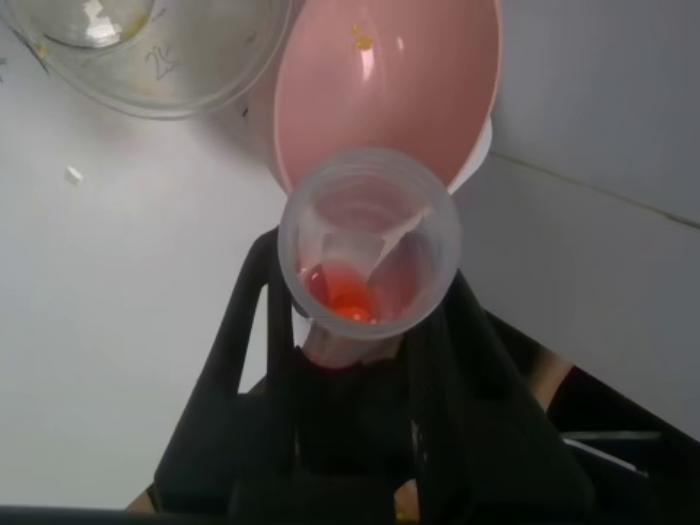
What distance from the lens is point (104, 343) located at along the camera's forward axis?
0.897 ft

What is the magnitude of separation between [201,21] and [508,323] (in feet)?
2.075

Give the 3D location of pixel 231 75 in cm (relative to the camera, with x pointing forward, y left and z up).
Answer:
(25.0, 6.4, 10.1)

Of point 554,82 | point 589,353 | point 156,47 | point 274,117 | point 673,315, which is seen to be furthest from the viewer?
point 589,353

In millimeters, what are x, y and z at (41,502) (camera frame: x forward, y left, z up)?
(297, 207, -162)

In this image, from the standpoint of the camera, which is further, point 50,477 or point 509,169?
point 509,169

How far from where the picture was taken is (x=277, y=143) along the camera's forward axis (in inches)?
7.81

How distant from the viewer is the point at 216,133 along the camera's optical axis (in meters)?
0.260

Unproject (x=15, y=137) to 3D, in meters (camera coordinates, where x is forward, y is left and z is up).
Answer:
(0.198, 0.150, 0.056)

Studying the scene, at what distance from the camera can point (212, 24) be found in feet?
0.762

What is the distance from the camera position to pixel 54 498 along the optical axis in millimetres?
302

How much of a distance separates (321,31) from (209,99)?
0.238ft

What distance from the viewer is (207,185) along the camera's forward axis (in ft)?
0.891

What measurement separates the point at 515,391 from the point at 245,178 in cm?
23.6

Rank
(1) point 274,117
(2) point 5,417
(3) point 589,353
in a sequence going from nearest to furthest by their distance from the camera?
(1) point 274,117 < (2) point 5,417 < (3) point 589,353

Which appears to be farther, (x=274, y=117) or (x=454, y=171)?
(x=454, y=171)

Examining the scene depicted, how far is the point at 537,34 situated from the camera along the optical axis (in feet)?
1.066

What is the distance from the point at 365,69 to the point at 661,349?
0.418 m

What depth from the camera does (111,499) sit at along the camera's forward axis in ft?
1.098

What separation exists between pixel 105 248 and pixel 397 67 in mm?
202

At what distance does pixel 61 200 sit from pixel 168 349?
125 millimetres

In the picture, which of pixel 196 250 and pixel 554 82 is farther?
pixel 554 82

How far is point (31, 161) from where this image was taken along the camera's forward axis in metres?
0.206
